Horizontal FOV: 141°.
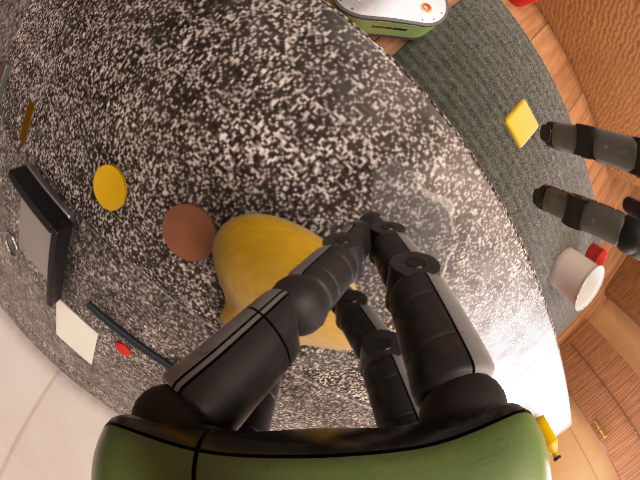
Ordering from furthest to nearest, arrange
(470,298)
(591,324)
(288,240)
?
(591,324) > (470,298) > (288,240)

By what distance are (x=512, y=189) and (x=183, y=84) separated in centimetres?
154.7

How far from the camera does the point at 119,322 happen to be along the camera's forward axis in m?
0.285

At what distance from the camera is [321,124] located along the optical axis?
7.85 inches

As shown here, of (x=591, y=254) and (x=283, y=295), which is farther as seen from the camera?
(x=591, y=254)

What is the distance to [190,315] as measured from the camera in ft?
0.912

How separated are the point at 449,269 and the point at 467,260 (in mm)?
24

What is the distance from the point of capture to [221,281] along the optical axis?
0.694 ft

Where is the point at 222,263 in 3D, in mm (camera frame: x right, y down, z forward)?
(-77, 19, 196)

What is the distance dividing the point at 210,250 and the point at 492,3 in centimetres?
166.1

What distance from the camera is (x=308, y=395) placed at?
349 millimetres

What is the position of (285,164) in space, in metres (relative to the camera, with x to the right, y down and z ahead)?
(-0.029, -0.064, 0.212)

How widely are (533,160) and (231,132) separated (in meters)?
1.607

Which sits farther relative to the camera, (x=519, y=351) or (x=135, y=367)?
(x=519, y=351)

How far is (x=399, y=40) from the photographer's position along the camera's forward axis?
878 mm

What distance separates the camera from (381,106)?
19.4 cm

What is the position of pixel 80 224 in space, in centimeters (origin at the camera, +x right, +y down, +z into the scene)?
(-29.4, -1.9, 22.2)

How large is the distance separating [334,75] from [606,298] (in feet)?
12.993

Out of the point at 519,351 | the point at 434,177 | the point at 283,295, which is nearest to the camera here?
the point at 283,295

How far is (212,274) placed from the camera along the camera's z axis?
25.4 cm

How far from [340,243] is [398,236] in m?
0.024

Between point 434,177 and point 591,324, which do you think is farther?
point 591,324

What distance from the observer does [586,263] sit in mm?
1124
